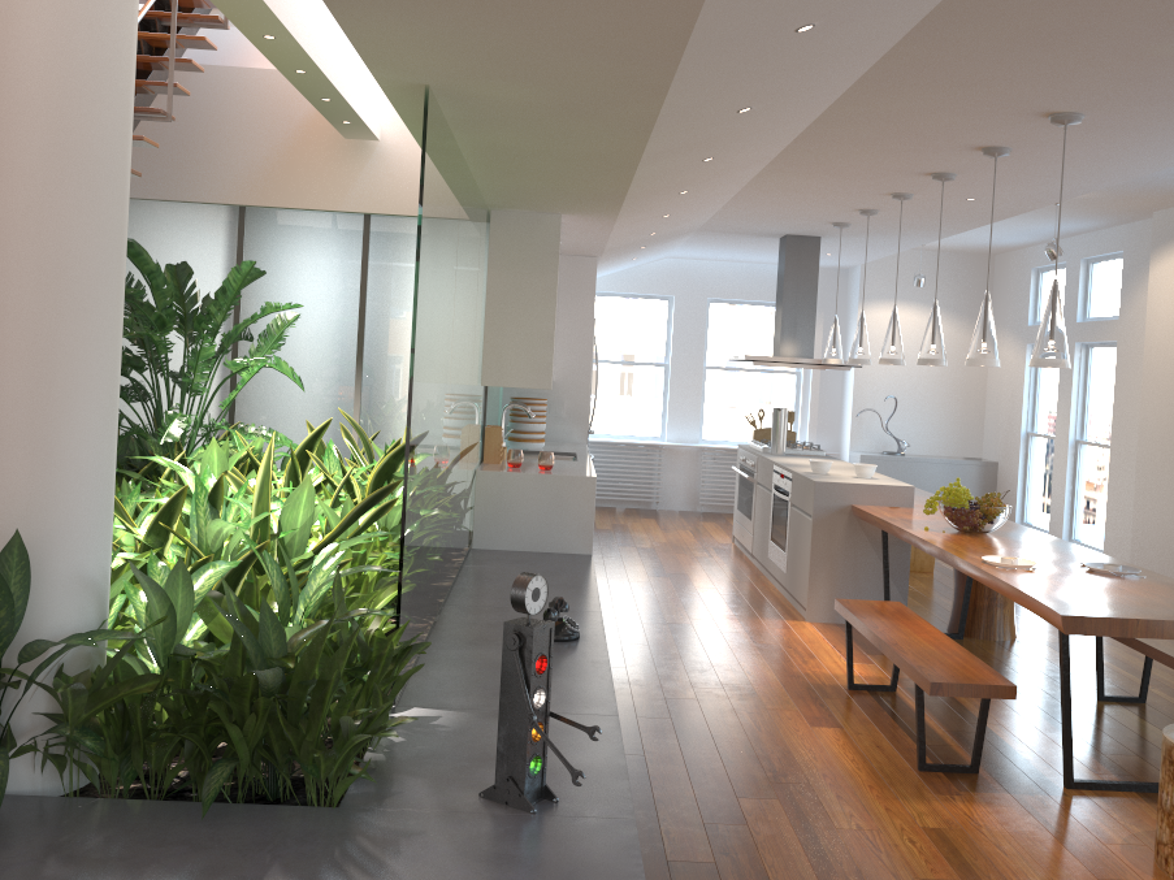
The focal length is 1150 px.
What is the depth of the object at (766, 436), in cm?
959.7
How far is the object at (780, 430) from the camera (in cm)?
868.6
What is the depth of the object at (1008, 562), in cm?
486.1
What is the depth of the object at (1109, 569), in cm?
483.3
